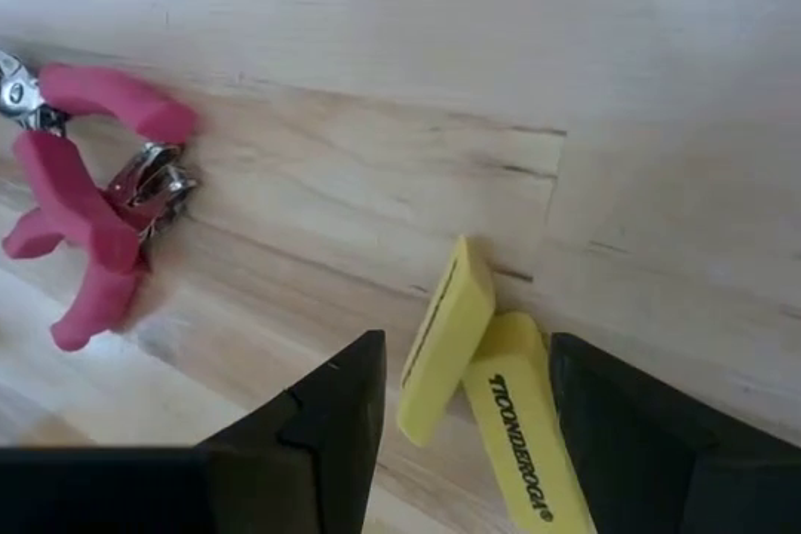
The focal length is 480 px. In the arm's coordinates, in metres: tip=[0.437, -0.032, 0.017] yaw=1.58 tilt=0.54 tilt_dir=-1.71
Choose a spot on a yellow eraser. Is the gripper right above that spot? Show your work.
Yellow eraser: pixel (460, 312)
Spot straight below the gripper: (501, 321)
Gap right in the image ~ -0.008 m
Gap up in the image ~ 0.004 m
Image right, in the arm's axes = (cos(yaw), sin(yaw)) = (cos(1.58), sin(1.58)) = (-0.009, 1.000)
Image up, in the arm's axes = (-sin(yaw), cos(yaw)) = (-1.000, -0.009)
Move = gap right * image right + gap up * image up = -0.008 * (-0.009, 1.000) + 0.004 * (-1.000, -0.009) = (-0.004, -0.008) m
Goal = tip + move = (0.437, -0.032) + (-0.004, -0.008) = (0.433, -0.040) m
Distance to move = sqrt((-0.004)**2 + (-0.008)**2) = 0.009 m
Lined up (within 0.02 m)? 0.009 < 0.02, so yes
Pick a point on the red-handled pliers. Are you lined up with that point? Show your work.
Red-handled pliers: pixel (107, 220)
Spot straight below the gripper: (501, 321)
Gap right in the image ~ -0.146 m
Gap up in the image ~ 0.016 m
Image right, in the arm's axes = (cos(yaw), sin(yaw)) = (cos(1.58), sin(1.58)) = (-0.009, 1.000)
Image up, in the arm's axes = (-sin(yaw), cos(yaw)) = (-1.000, -0.009)
Move = gap right * image right + gap up * image up = -0.146 * (-0.009, 1.000) + 0.016 * (-1.000, -0.009) = (-0.015, -0.146) m
Goal = tip + move = (0.437, -0.032) + (-0.015, -0.146) = (0.422, -0.178) m
Distance to move = sqrt((-0.015)**2 + (-0.146)**2) = 0.147 m
Lined up (within 0.02 m)? 0.147 >= 0.02, so no
